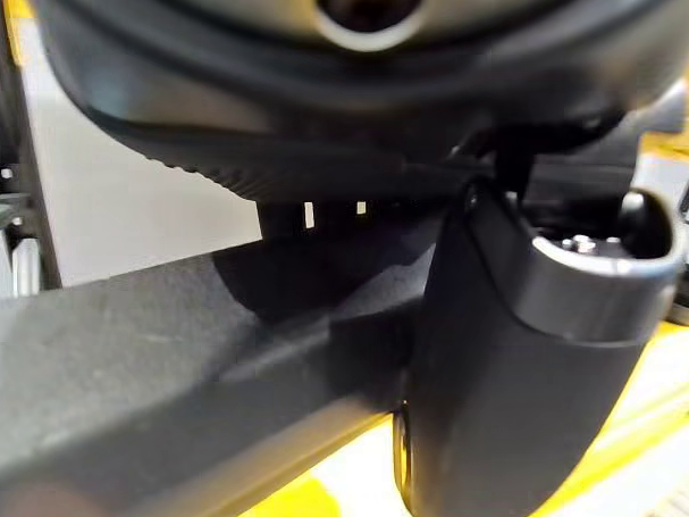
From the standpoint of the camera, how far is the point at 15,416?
62 millimetres

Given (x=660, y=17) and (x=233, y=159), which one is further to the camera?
(x=233, y=159)

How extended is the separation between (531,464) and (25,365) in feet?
0.338

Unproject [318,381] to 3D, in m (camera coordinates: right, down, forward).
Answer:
(-0.006, 0.028, 0.079)

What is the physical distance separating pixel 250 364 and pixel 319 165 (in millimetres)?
43

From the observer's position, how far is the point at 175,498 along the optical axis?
0.240 ft

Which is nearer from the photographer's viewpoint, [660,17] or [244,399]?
[660,17]

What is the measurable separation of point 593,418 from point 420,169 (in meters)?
0.059

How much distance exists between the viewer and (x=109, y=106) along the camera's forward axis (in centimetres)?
5.6

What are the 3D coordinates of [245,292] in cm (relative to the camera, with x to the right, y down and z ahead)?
(-2.3, 0.8, 8.1)

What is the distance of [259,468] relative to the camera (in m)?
0.080

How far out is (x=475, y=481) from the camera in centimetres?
7.5

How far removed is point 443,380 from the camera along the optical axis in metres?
0.070

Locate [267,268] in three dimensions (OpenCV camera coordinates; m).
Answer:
(-0.019, 0.003, 0.085)

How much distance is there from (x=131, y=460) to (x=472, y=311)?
70 mm

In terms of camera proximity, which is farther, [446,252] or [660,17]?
[446,252]

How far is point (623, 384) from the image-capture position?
6.3cm

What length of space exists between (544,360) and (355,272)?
0.045m

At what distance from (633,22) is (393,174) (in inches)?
1.50

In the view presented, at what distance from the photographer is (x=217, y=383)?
70mm

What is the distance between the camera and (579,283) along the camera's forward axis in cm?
5.1
